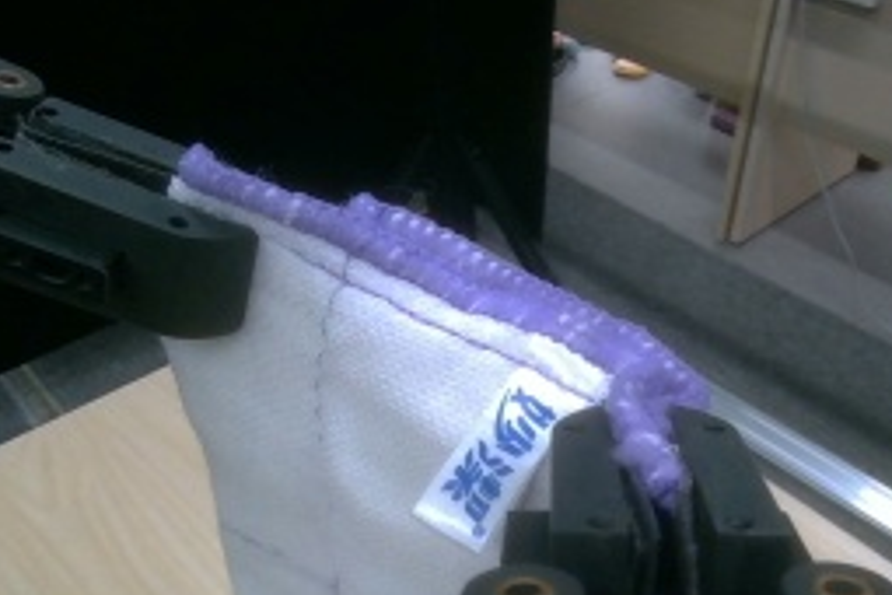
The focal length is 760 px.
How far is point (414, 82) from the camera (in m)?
1.446
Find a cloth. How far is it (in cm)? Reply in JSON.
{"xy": [411, 348], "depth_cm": 11.4}
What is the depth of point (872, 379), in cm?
152.7
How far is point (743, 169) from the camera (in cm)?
169.4
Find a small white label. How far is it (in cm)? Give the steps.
Location: (477, 488)
Edge pixels: (446, 529), (553, 386)
Size in the image = √((553 - 446)² + (529 - 386)²) = 179 px
Real size ≈ 2.5 cm
Depth = focal length · real size / size in the image = 760 · 2.5 / 179 = 10.6 cm
